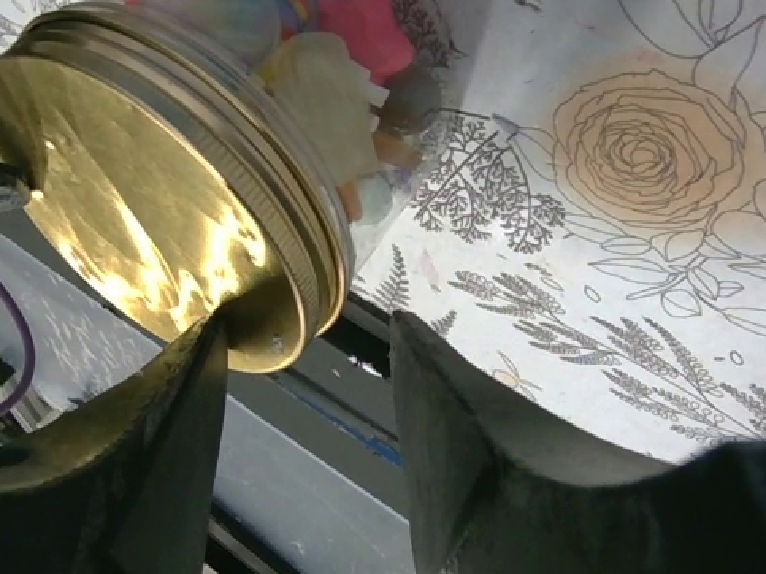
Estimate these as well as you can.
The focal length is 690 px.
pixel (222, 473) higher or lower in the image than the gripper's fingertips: Lower
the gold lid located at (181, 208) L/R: Left
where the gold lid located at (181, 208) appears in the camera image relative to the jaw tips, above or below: Above
